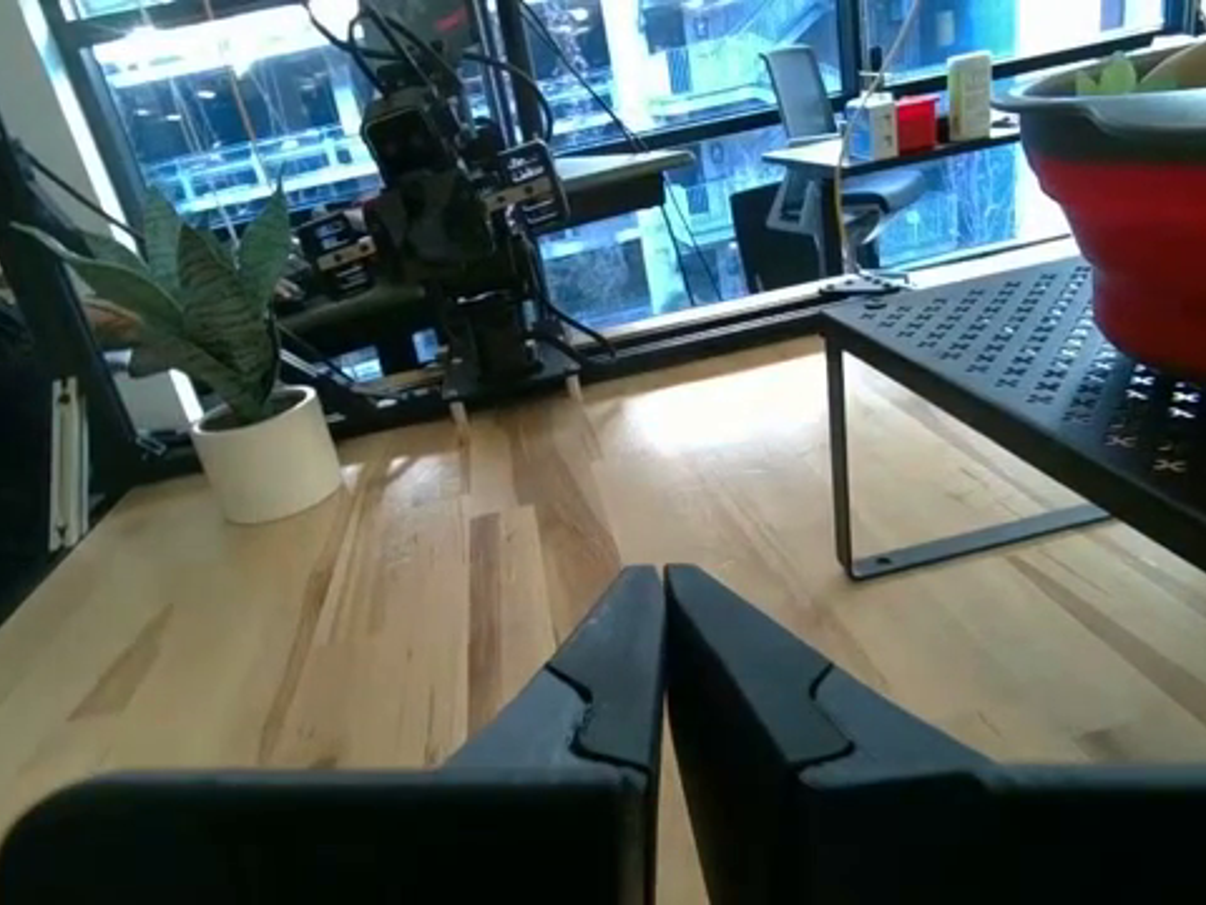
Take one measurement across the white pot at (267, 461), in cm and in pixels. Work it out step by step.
Physical span: about 9.0 cm
Edge pixels: (209, 475), (329, 436)
Span in the image = sqrt((329 - 209)^2 + (475 - 436)^2) = 126 px
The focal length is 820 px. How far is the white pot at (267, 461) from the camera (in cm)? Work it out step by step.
Depth = focal length * physical span / span in the image = 820 * 9.0 / 126 = 58.6 cm
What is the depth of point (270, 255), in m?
0.596
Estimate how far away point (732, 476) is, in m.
0.531
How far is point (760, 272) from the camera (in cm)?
355.4
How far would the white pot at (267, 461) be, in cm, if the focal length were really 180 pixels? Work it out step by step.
Depth = focal length * physical span / span in the image = 180 * 9.0 / 126 = 12.9 cm
